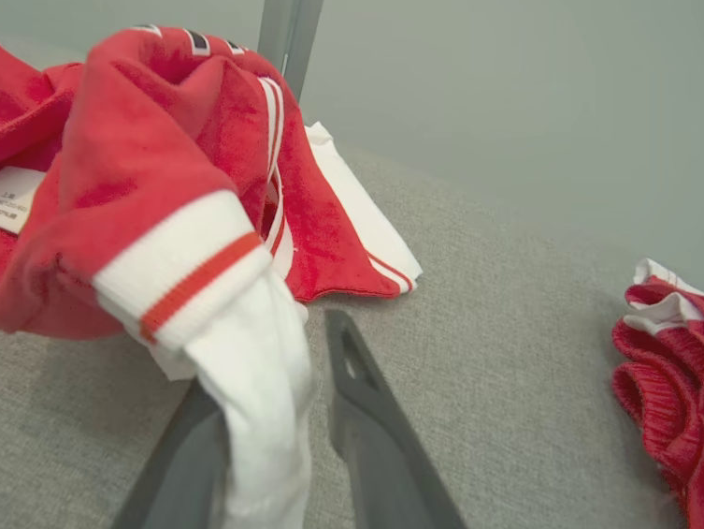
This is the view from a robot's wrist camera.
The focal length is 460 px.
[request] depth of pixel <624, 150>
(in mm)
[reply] Looking through the camera, pixel <624, 150> is about 605 millimeters away.
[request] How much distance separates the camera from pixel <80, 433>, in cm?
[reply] The distance between the lens and pixel <80, 433> is 13.9 centimeters.
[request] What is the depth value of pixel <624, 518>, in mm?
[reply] The distance between the lens and pixel <624, 518> is 191 millimeters.
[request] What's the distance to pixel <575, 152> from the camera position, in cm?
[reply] The camera is separated from pixel <575, 152> by 61.5 centimeters.
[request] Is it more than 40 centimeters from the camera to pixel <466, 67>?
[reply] yes
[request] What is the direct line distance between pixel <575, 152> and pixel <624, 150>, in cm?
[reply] Pixel <624, 150> lies at a distance from pixel <575, 152> of about 5.1 centimeters.
